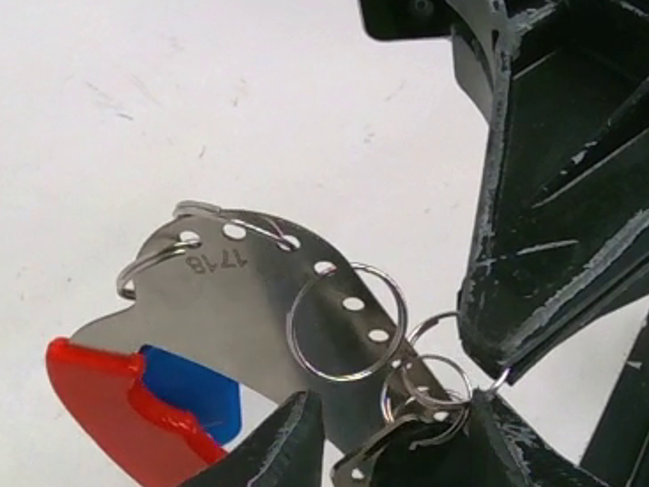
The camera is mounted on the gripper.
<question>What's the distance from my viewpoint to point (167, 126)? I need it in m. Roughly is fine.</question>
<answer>0.60 metres</answer>
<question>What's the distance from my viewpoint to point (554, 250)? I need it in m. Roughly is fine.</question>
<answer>0.15 metres</answer>
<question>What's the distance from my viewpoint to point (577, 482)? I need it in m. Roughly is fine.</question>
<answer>0.09 metres</answer>
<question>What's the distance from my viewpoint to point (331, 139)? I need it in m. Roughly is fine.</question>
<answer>0.62 metres</answer>
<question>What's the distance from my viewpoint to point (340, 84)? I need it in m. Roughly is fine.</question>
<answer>0.67 metres</answer>
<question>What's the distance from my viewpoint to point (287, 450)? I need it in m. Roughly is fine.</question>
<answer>0.11 metres</answer>
